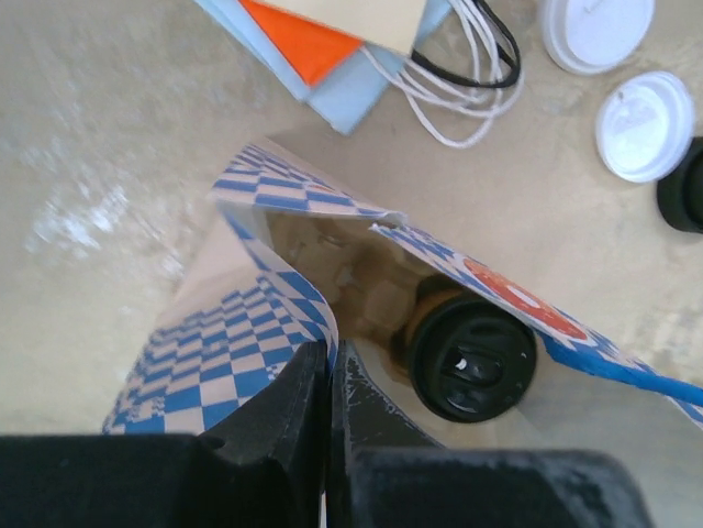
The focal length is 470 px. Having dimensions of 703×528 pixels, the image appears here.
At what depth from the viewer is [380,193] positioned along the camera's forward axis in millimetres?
385

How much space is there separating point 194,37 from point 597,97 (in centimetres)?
33.4

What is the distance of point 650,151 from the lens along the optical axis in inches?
16.54

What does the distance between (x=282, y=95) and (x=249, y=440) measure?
32.6 cm

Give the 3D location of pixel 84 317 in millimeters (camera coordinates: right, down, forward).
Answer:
(-203, 41, 358)

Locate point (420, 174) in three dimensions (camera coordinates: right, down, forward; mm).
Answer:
(56, -74, 389)

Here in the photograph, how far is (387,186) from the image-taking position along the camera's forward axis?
15.16 inches

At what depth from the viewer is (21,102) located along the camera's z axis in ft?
1.067

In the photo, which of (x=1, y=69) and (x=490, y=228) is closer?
(x=1, y=69)

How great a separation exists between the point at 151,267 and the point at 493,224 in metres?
0.284

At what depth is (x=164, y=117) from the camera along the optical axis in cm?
34.4

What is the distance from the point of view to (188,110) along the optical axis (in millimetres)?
347

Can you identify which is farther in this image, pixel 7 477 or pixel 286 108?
pixel 286 108

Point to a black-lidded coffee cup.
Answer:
(469, 358)

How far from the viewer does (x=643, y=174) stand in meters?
0.423

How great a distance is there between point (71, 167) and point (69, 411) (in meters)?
0.188

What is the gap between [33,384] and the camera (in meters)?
0.359

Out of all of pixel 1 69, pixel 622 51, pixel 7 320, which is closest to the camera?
pixel 1 69
